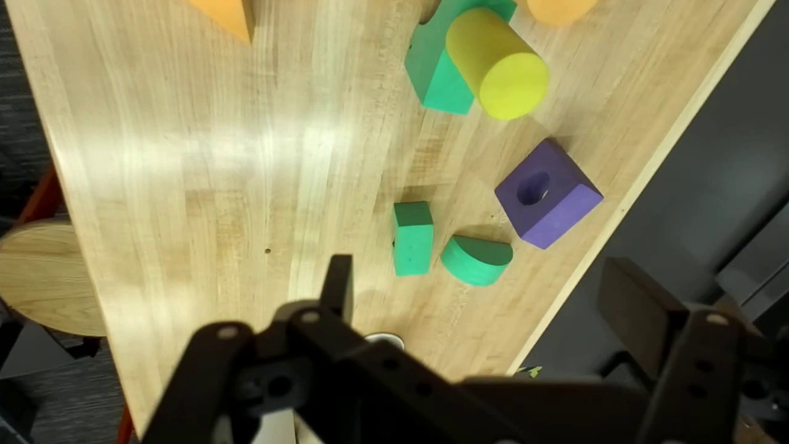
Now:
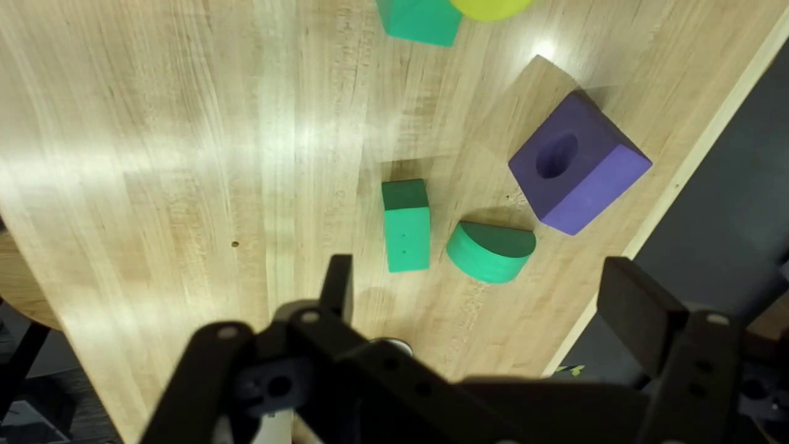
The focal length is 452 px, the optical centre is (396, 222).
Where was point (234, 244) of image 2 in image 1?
[267, 251]
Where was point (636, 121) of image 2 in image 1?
[592, 161]
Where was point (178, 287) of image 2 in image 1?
[213, 287]
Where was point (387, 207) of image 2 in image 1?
[400, 223]
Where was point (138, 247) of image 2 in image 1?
[186, 252]
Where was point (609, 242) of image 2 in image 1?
[569, 253]
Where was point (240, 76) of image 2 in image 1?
[293, 120]
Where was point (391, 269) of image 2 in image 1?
[397, 273]
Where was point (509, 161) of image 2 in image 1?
[495, 189]
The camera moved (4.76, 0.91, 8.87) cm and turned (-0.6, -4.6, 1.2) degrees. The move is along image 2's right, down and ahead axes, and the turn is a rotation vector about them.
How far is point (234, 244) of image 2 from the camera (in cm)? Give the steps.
In image 1: (267, 251)
Lens distortion: small
With the camera's turn undone = (267, 251) rotated by (0.6, 4.6, -1.2) degrees = (306, 248)
Shift in x = 306 - 234 = 72 px
Pixels from centre = 306 - 396 = -90 px
Depth = (focal length * move right - pixels from centre * move ahead) / shift = (452 * 4.76 - (-90) * 8.87) / 72 = (2151.52 - (-798.3)) / 72 = 2949.82 / 72 = 41.0 cm
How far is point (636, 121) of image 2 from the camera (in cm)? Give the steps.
In image 1: (592, 161)
Lens distortion: small
With the camera's turn undone = (592, 161) rotated by (0.6, 4.6, -1.2) degrees = (636, 149)
Shift in y = 149 - 121 = 28 px
Pixels from centre = 149 - 222 = -73 px
Depth = (focal length * move down - pixels from centre * move ahead) / shift = (452 * 0.91 - (-73) * 8.87) / 28 = (411.32 - (-647.51)) / 28 = 1058.83 / 28 = 37.8 cm
